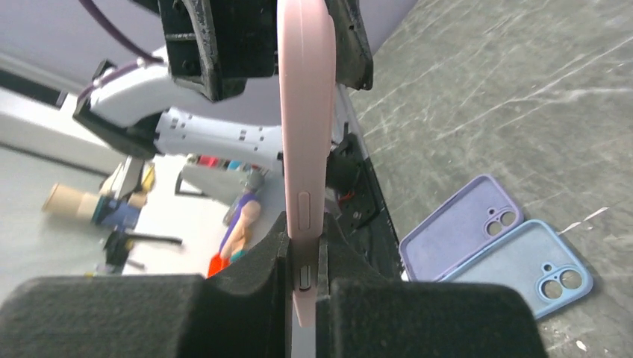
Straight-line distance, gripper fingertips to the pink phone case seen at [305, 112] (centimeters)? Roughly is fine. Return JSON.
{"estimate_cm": 8}
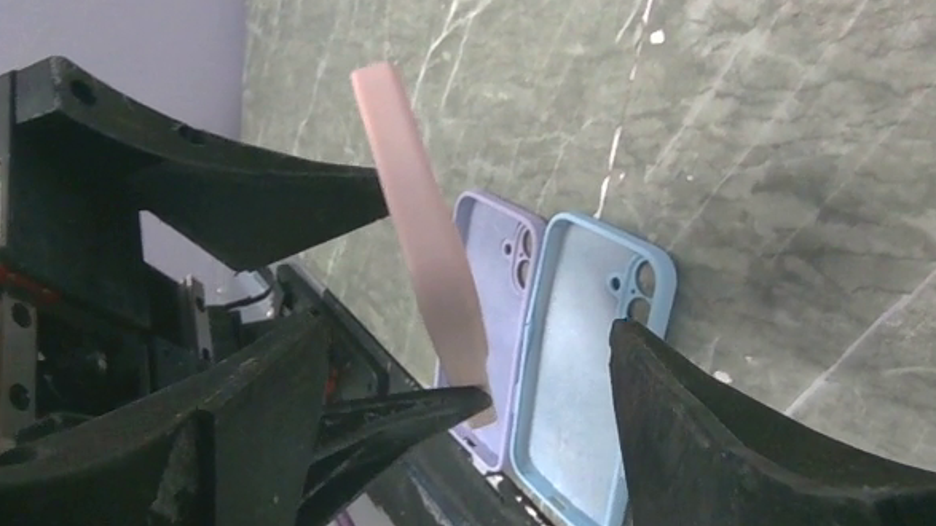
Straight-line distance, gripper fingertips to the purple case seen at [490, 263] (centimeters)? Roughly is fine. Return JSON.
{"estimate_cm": 24}
